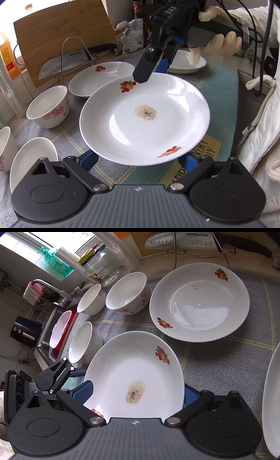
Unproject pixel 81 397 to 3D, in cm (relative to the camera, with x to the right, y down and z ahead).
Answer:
(-4.8, 4.0, 10.6)

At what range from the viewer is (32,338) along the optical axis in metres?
0.842

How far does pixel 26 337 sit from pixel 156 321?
111.8 centimetres

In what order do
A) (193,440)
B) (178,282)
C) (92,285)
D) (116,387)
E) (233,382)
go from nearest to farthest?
1. (193,440)
2. (233,382)
3. (116,387)
4. (178,282)
5. (92,285)

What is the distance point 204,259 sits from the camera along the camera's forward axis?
22.2cm

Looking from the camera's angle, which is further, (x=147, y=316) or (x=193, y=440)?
(x=147, y=316)

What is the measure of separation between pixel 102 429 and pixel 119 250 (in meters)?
0.415

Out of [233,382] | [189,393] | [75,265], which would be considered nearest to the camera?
[189,393]

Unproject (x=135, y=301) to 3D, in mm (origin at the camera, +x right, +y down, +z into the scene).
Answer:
(1, -95, 234)

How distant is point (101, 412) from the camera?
0.184m

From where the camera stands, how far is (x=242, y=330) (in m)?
0.147

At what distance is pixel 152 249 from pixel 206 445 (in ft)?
1.140

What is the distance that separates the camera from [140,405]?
15.4 cm

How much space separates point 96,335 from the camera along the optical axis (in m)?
0.285

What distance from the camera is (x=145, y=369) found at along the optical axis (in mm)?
166

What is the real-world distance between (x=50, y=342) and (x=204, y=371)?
0.693 metres

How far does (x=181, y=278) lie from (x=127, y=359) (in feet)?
0.632

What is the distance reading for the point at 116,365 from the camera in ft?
0.652

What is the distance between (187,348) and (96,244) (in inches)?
21.94

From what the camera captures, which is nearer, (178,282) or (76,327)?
(178,282)

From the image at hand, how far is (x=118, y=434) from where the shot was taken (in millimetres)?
47

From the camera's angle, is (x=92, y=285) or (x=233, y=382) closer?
(x=233, y=382)

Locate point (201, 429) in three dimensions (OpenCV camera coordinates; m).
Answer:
(0.029, 0.034, 0.045)
